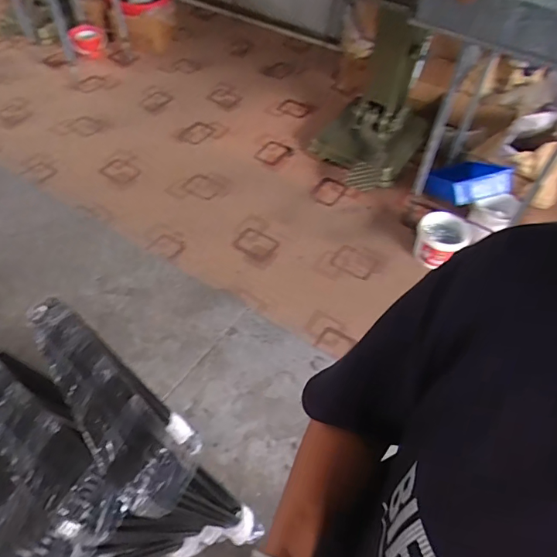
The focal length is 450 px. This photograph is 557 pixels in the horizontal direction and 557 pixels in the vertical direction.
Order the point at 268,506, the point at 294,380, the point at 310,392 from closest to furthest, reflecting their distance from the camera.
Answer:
1. the point at 310,392
2. the point at 268,506
3. the point at 294,380

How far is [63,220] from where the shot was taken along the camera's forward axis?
6.586 ft

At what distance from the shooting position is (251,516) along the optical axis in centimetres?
107.1

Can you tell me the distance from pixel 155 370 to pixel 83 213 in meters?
0.905

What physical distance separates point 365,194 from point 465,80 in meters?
0.638

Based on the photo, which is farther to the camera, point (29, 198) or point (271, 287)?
point (29, 198)

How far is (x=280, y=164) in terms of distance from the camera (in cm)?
224.5

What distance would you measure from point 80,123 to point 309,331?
174.6 centimetres

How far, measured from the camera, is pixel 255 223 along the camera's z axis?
2.045 m

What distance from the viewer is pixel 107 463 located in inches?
21.48

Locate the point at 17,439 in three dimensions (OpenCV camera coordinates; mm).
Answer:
(-315, 194, 548)

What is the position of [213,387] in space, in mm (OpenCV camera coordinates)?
(-215, 364, 1513)

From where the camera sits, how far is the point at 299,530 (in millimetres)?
356

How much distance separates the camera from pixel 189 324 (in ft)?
5.411

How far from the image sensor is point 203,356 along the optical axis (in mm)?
1568

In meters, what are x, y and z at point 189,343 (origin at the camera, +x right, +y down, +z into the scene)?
(-0.314, 0.230, 1.598)

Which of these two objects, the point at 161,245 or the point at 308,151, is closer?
the point at 161,245

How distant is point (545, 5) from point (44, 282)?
192.8 centimetres

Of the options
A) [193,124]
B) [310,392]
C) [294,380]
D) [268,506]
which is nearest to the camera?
[310,392]

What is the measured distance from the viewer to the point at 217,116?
253.1 cm

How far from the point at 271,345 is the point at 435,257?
748 millimetres

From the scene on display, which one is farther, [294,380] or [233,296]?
[233,296]

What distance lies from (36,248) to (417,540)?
2.053 m
